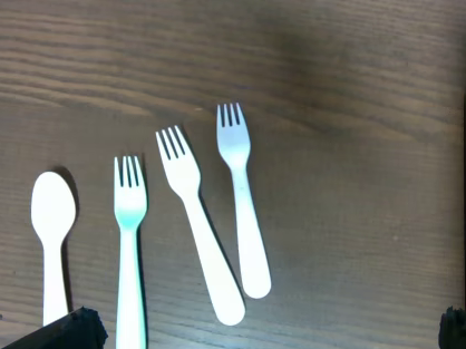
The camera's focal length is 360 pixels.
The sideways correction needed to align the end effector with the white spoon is 17 centimeters left.
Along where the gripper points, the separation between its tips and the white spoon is 18 centimeters.
